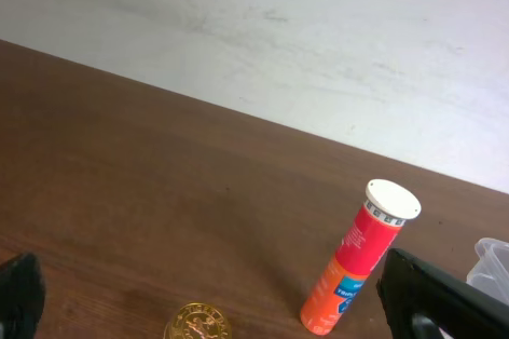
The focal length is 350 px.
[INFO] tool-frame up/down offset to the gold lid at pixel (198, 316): Down 16.3 centimeters
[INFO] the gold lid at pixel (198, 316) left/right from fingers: Left 1.3 centimeters
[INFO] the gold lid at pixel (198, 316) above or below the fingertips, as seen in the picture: Below
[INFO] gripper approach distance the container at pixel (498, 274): 10.5 centimeters
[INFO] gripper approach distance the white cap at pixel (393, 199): 10.7 centimeters
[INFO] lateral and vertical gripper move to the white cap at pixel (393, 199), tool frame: Right 10.9 centimeters, then down 5.2 centimeters
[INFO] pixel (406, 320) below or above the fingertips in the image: Below
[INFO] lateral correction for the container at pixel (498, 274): Right
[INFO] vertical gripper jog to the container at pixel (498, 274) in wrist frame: Down 11.3 centimeters
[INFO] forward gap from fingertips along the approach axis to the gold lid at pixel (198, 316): 11.1 centimeters
